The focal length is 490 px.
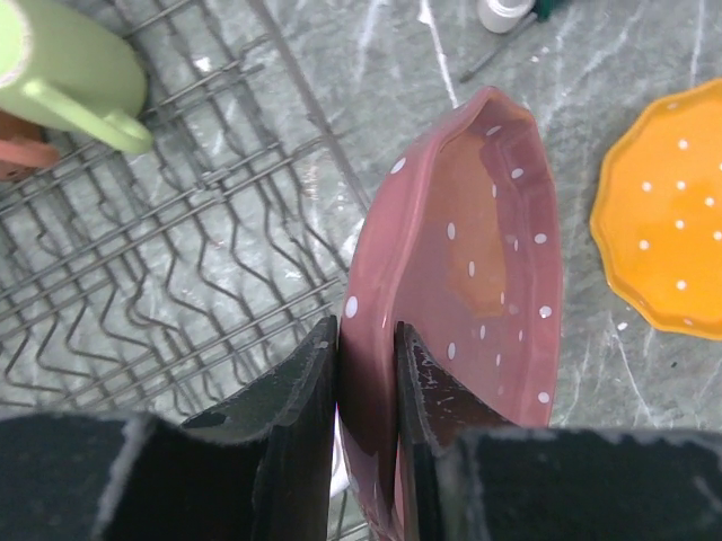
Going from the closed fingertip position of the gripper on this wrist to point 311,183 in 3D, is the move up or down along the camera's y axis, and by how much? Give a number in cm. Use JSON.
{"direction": "up", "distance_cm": 8.8}

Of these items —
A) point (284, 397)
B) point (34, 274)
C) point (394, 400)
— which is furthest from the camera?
point (34, 274)

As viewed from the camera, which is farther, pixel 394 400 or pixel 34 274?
pixel 34 274

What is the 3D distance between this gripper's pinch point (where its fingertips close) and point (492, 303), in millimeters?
101

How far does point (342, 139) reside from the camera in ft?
1.272

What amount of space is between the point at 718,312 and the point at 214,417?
429 millimetres

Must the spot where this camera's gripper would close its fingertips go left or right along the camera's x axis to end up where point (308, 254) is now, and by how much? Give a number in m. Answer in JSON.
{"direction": "left", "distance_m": 0.046}

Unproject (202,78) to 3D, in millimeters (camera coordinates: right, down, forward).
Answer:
(-123, -150, 386)

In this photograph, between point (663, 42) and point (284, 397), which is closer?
point (284, 397)

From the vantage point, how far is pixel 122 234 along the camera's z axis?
40.8 centimetres

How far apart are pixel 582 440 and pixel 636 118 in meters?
0.414

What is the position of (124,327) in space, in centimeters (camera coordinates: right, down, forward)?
(-19.7, 4.8, 41.8)

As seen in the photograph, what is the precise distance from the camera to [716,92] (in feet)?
1.133

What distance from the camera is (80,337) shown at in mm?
422

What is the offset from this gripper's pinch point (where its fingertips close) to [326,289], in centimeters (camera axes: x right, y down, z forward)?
(-3.1, -0.3, 25.2)

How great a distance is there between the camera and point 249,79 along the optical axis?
387 millimetres

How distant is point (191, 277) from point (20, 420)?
0.390m

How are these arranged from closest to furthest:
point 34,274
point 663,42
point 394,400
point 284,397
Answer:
1. point 284,397
2. point 394,400
3. point 663,42
4. point 34,274

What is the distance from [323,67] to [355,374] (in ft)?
1.046

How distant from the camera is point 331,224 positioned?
0.396m

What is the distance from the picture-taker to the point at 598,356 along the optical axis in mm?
394

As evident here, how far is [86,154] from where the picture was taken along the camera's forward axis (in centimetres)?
40.2

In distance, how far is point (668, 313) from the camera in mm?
373

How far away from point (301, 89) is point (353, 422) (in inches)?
12.64

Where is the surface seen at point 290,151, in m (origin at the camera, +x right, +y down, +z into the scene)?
(-0.055, -0.094, 0.391)

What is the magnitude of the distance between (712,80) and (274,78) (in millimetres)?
329

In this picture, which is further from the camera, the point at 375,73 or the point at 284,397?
the point at 375,73
